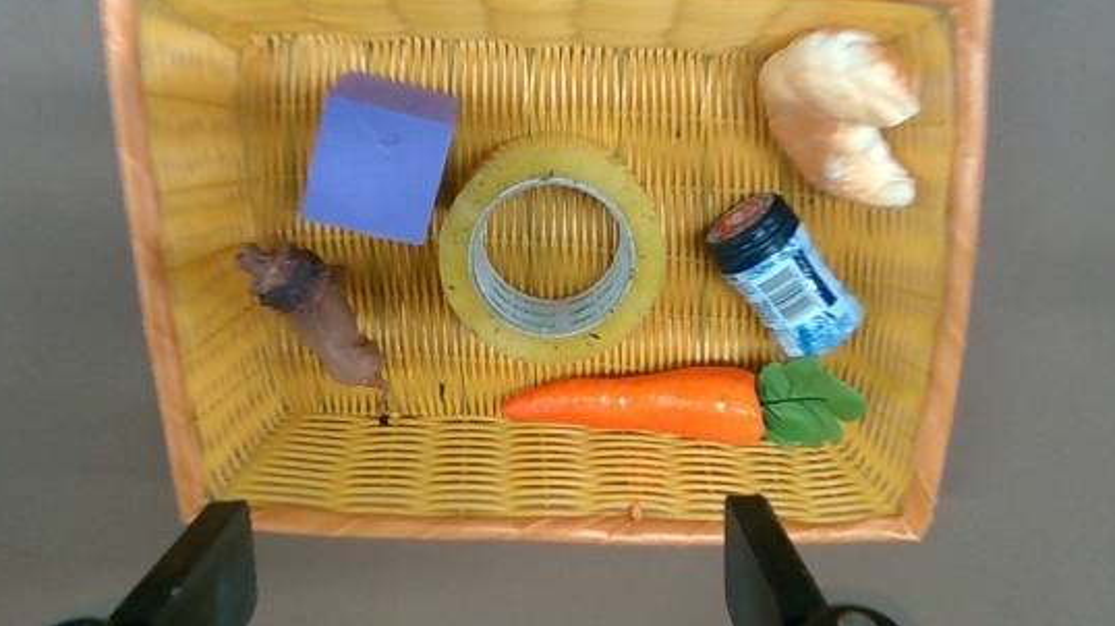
**Question:** How far should the jaws open to grab the tape, in centimeters?
**Answer:** Edge to edge, the tape spans 10.9 centimeters.

**Question:** distance camera the brown basket
I need it in centimeters.
**Answer:** The brown basket appears at a camera distance of 41.1 centimeters.

**Question:** How far is the small dark can from where the picture was taken, in centimeters?
**Answer:** The range from the camera to the small dark can is 39.2 centimeters.

